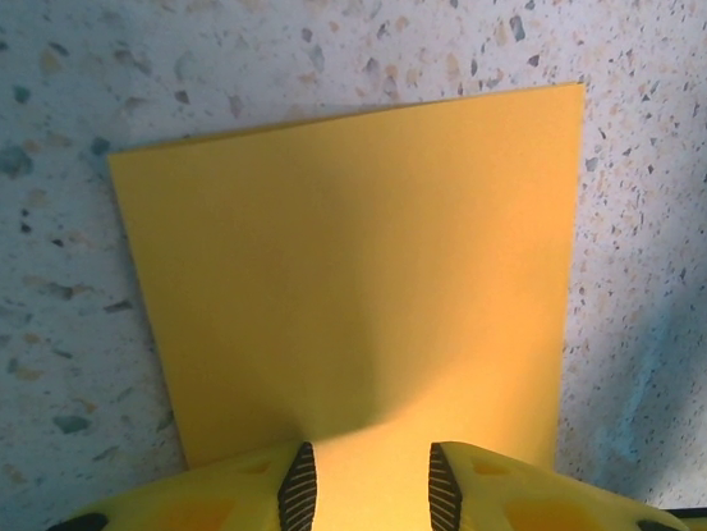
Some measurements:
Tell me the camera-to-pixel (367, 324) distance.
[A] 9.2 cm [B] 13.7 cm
[A] 9.2 cm
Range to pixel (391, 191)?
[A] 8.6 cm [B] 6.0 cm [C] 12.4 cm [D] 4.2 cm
[A] 8.6 cm
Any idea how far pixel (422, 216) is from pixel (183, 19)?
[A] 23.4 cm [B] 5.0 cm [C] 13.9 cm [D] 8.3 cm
[B] 5.0 cm
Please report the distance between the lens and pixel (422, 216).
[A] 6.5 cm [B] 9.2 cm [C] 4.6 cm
[B] 9.2 cm
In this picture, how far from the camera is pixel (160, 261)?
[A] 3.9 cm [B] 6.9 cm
[B] 6.9 cm
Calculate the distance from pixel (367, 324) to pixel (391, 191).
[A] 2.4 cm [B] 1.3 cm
[A] 2.4 cm
